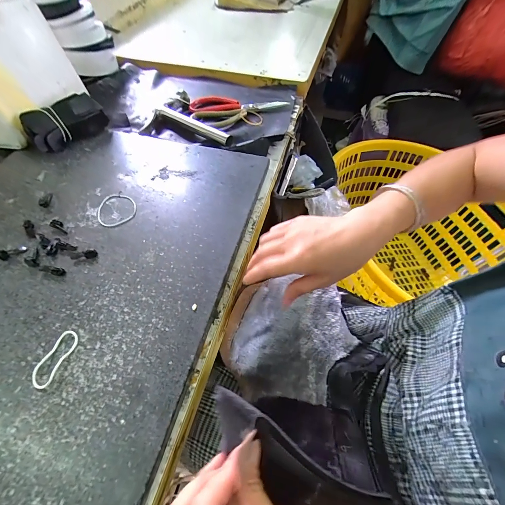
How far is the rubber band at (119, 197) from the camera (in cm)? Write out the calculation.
Endpoints: (97, 210), (136, 210)
True size ≈ 5.3 cm
Size in pixels = 136 − 97 = 39 px
Focal length ≈ 260 px
Depth = focal length × true size ÷ size in pixels = 260 × 5.3 ÷ 39 = 35.3 cm
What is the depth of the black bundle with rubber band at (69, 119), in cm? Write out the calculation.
Endpoints: (27, 136), (102, 109)
True size ≈ 13.0 cm
Size in pixels = √((102 − 27)² + (136 − 109)²) = 80 px
Depth = focal length × true size ÷ size in pixels = 260 × 13.0 ÷ 80 = 42.2 cm
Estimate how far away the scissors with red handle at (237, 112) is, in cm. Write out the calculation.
Endpoints: (192, 101), (287, 107)
True size ≈ 18.5 cm
Size in pixels = √((287 − 192)² + (107 − 101)²) = 95 px
Depth = focal length × true size ÷ size in pixels = 260 × 18.5 ÷ 95 = 50.6 cm
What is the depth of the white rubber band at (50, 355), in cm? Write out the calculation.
Endpoints: (74, 331), (34, 388)
True size ≈ 6.5 cm
Size in pixels = √((74 − 34)² + (388 − 331)²) = 70 px
Depth = focal length × true size ÷ size in pixels = 260 × 6.5 ÷ 70 = 24.1 cm
